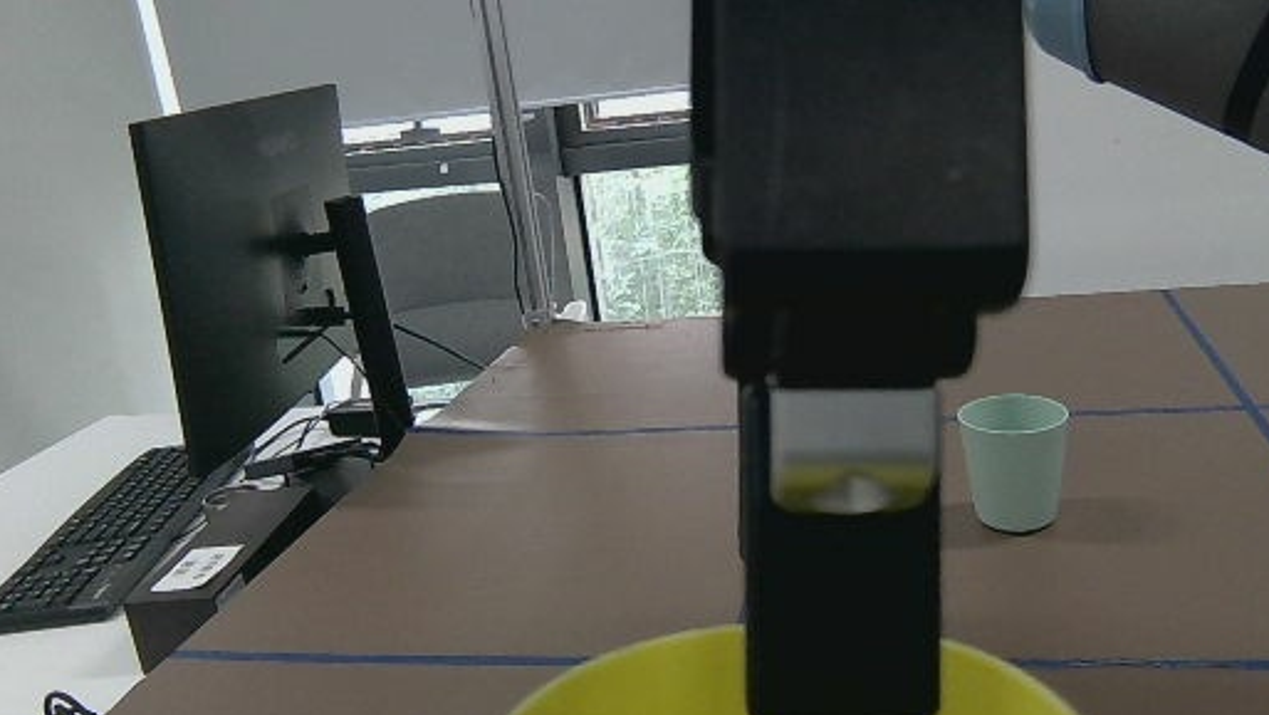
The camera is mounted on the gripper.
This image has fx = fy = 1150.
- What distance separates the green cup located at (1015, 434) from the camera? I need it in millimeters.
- About 809 millimeters.
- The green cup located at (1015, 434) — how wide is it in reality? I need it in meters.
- About 0.066 meters.
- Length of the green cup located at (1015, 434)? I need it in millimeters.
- About 105 millimeters.
